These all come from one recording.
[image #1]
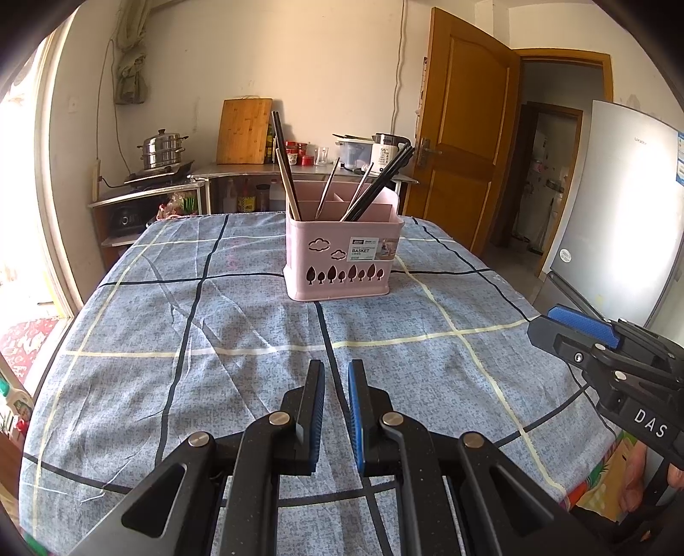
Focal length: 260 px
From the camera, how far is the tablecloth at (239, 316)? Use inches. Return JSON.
{"answer_in": 11.6}
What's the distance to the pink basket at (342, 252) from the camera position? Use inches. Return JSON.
{"answer_in": 12.7}
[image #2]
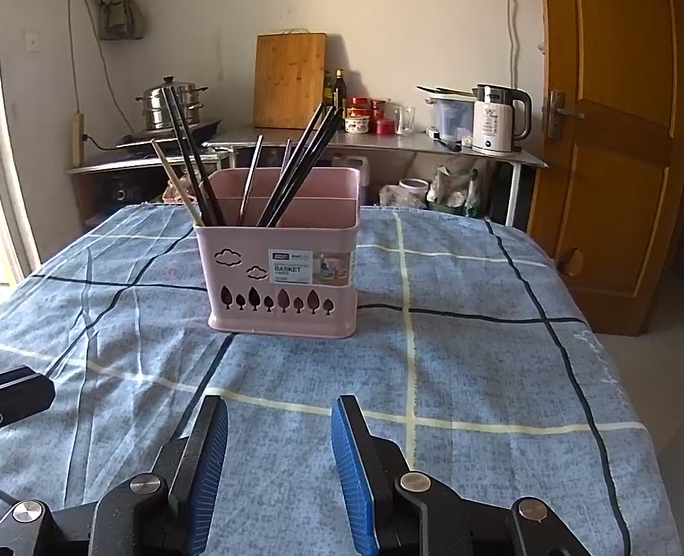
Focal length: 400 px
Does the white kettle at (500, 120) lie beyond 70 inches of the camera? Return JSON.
{"answer": false}
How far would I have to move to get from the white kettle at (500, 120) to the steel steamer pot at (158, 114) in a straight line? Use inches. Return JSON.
{"answer_in": 49.7}
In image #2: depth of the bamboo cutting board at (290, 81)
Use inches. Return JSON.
{"answer_in": 60.3}
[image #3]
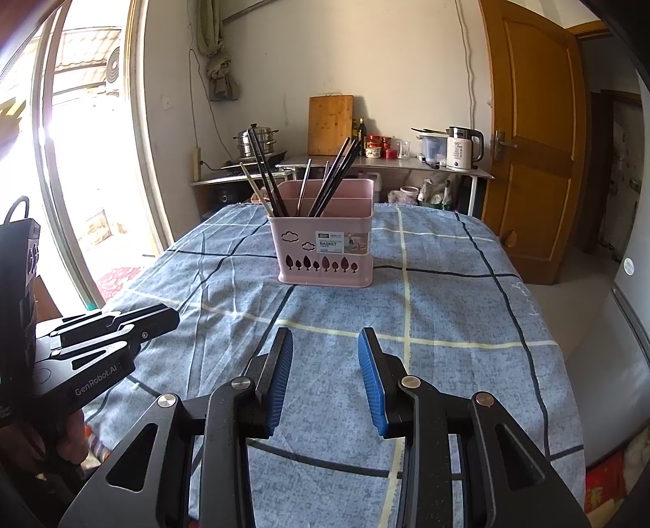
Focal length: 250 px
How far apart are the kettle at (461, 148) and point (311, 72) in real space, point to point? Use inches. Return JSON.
{"answer_in": 44.3}
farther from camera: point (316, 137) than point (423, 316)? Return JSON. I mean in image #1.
{"answer": true}
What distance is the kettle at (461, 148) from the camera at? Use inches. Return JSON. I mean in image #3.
{"answer_in": 39.4}
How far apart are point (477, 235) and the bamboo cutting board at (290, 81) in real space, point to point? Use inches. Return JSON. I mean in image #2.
{"answer_in": 50.0}
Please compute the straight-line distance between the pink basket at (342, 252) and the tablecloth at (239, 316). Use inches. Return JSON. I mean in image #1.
{"answer_in": 5.8}
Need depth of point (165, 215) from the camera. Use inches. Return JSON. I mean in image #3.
{"answer_in": 51.5}
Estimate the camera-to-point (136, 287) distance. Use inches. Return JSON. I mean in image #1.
{"answer_in": 12.6}
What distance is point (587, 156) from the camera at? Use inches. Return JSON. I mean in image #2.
{"answer_in": 49.0}
